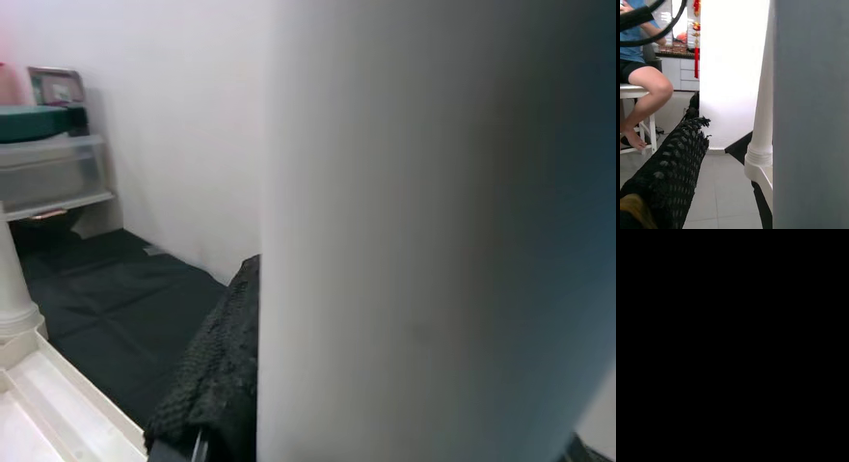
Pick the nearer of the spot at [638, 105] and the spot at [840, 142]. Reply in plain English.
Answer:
The closer one is the spot at [840, 142].
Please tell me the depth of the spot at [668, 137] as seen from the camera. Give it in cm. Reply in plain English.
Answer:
Around 7.7 cm.
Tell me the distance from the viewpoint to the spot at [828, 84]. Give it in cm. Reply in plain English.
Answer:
Around 4.2 cm.
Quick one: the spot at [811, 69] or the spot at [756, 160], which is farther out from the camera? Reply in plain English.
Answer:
That would be the spot at [756, 160].
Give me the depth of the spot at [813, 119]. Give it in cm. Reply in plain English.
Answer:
That's 4.5 cm.
